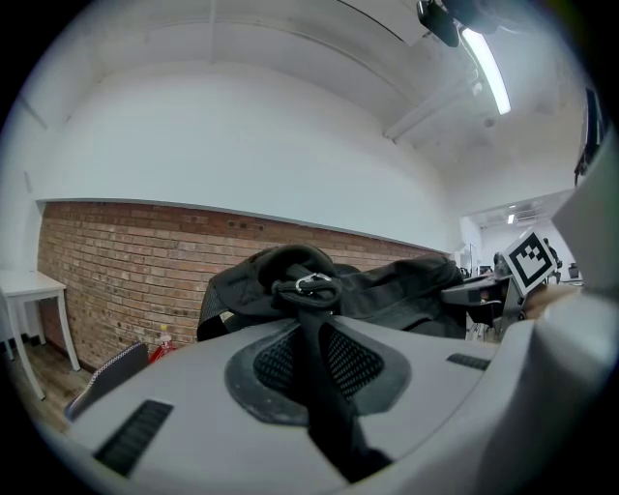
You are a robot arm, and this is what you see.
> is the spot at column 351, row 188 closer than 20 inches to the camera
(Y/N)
N
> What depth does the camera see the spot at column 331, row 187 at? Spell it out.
forty inches
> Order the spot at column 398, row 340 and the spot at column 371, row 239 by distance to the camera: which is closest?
the spot at column 398, row 340
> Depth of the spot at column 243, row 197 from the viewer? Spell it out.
thirty inches
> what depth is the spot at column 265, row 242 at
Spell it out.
thirty-six inches
